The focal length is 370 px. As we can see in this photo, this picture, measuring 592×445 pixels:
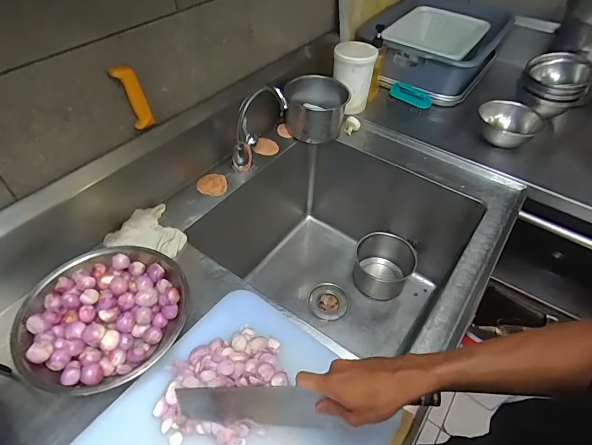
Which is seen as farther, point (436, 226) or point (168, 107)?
point (436, 226)

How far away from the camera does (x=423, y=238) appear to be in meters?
1.080

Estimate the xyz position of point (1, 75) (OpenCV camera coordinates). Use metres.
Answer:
(-0.412, -0.205, 0.517)

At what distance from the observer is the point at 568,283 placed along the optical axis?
1.340 meters

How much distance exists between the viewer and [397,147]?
3.324 ft

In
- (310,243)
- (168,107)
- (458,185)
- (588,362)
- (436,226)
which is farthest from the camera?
(310,243)

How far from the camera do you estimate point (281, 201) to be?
4.282 feet

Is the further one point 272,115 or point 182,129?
point 272,115

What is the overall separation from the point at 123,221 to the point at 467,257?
0.727 metres

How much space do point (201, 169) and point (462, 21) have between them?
3.224ft

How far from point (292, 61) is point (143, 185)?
0.547m

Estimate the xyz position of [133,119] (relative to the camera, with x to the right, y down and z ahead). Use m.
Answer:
(-0.316, -0.201, 0.720)

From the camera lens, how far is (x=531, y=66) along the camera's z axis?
1093mm

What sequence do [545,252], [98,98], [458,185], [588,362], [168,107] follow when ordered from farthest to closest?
[545,252] > [458,185] > [168,107] > [98,98] > [588,362]

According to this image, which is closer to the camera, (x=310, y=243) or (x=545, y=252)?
(x=310, y=243)

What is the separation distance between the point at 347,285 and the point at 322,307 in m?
0.105

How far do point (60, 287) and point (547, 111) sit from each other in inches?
49.30

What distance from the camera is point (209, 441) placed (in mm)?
506

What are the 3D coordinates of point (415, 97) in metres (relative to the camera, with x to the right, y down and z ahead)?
(0.379, -0.399, 1.178)

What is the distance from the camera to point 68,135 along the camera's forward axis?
639 millimetres

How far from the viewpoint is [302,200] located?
1281mm

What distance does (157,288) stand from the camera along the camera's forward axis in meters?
0.645

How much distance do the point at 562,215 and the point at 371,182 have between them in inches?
18.26
